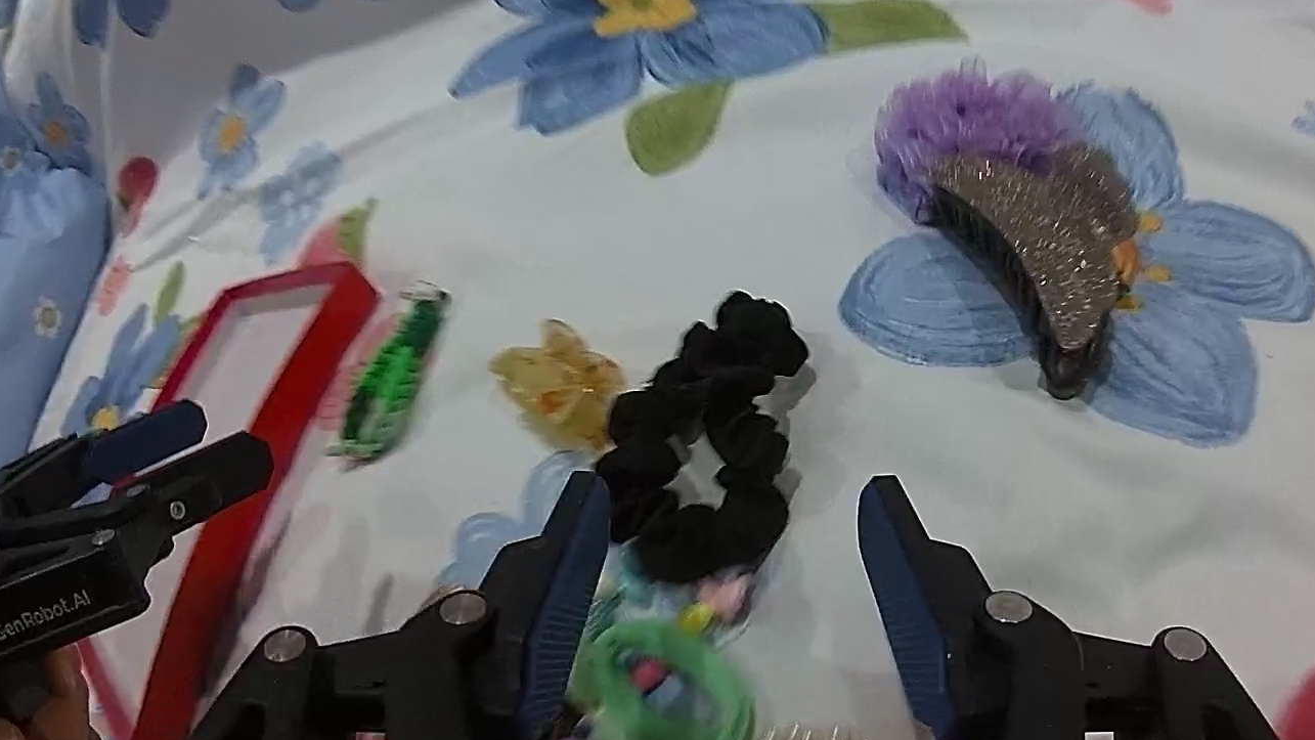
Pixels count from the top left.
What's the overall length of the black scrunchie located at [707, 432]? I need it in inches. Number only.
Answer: 3.1
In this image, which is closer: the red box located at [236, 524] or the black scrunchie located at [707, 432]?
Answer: black scrunchie
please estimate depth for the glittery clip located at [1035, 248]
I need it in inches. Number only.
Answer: 6.8
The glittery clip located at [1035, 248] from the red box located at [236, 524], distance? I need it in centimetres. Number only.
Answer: 34.0
